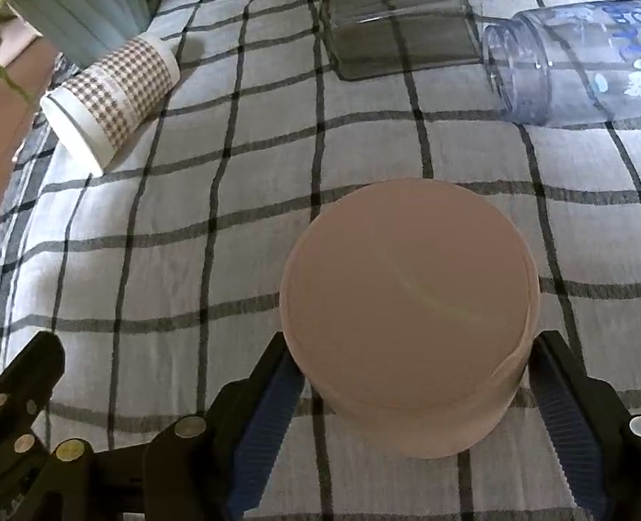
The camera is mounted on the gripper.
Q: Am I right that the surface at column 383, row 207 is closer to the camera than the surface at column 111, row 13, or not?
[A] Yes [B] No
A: A
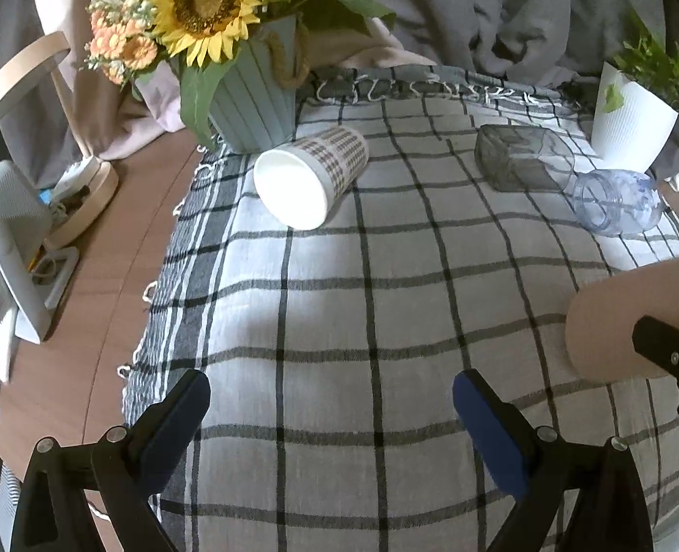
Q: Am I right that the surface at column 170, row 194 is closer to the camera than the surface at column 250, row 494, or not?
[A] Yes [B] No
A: B
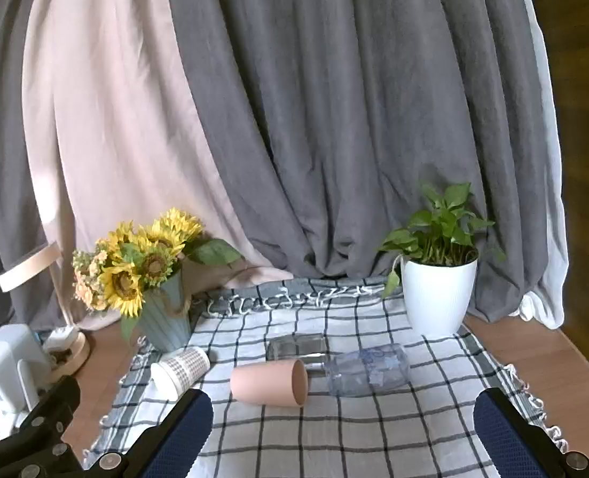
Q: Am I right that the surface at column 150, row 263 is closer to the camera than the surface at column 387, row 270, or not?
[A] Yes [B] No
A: A
